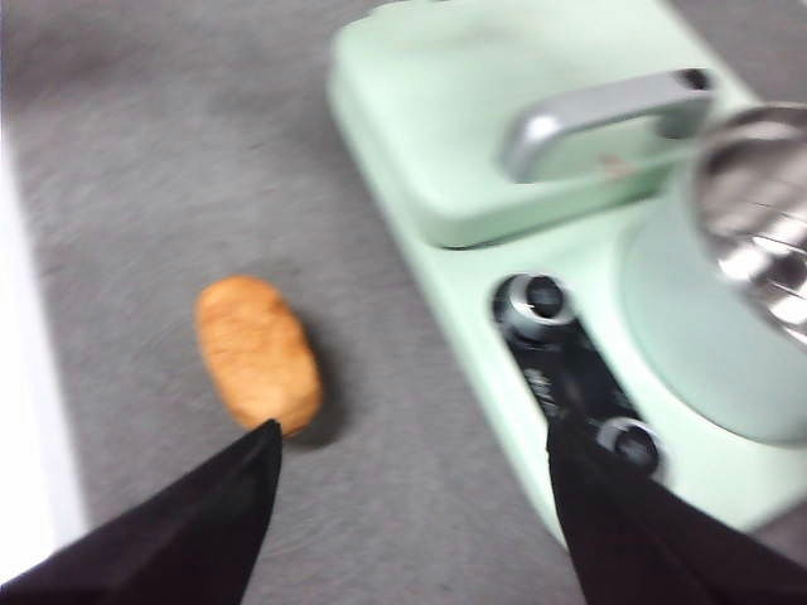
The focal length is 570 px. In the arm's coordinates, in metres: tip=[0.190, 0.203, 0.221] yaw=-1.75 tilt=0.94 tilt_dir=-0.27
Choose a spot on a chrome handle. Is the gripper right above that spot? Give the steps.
Chrome handle: pixel (679, 95)
Going straight down, the gripper lands at: (361, 566)
Offset right in the image ≈ 0.153 m
Offset up in the image ≈ 0.223 m
Image right, in the arm's axes = (cos(yaw), sin(yaw)) = (cos(-1.75), sin(-1.75)) = (-0.178, -0.984)
Image up, in the arm's axes = (-sin(yaw), cos(yaw)) = (0.984, -0.178)
Move = offset right × image right + offset up × image up = 0.153 × (-0.178, -0.984) + 0.223 × (0.984, -0.178) = (0.192, -0.190) m
Target = tip + move = (0.190, 0.203) + (0.192, -0.190) = (0.382, 0.013) m
Length of the move = √(0.192² + (-0.190)²) = 0.270 m
Lined up (within 0.02 m)? 0.270 ≥ 0.02, so no
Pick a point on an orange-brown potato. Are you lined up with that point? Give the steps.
Orange-brown potato: pixel (259, 358)
Going straight down, the gripper lands at: (361, 566)
Offset right in the image ≈ -0.061 m
Offset up in the image ≈ 0.091 m
Image right, in the arm's axes = (cos(yaw), sin(yaw)) = (cos(-1.75), sin(-1.75)) = (-0.178, -0.984)
Image up, in the arm's axes = (-sin(yaw), cos(yaw)) = (0.984, -0.178)
Move = offset right × image right + offset up × image up = -0.061 × (-0.178, -0.984) + 0.091 × (0.984, -0.178) = (0.100, 0.044) m
Target = tip + move = (0.190, 0.203) + (0.100, 0.044) = (0.290, 0.247) m
Length of the move = √(0.100² + 0.044²) = 0.109 m
Lined up (within 0.02 m)? 0.109 ≥ 0.02, so no
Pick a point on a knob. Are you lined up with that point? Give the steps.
Knob: pixel (536, 311)
Going straight down, the gripper lands at: (361, 566)
Offset right in the image ≈ 0.079 m
Offset up in the image ≈ 0.112 m
Image right, in the arm's axes = (cos(yaw), sin(yaw)) = (cos(-1.75), sin(-1.75)) = (-0.178, -0.984)
Image up, in the arm's axes = (-sin(yaw), cos(yaw)) = (0.984, -0.178)
Move = offset right × image right + offset up × image up = 0.079 × (-0.178, -0.984) + 0.112 × (0.984, -0.178) = (0.096, -0.098) m
Target = tip + move = (0.190, 0.203) + (0.096, -0.098) = (0.286, 0.105) m
Length of the move = √(0.096² + (-0.098)²) = 0.137 m
Lined up (within 0.02 m)? 0.137 ≥ 0.02, so no
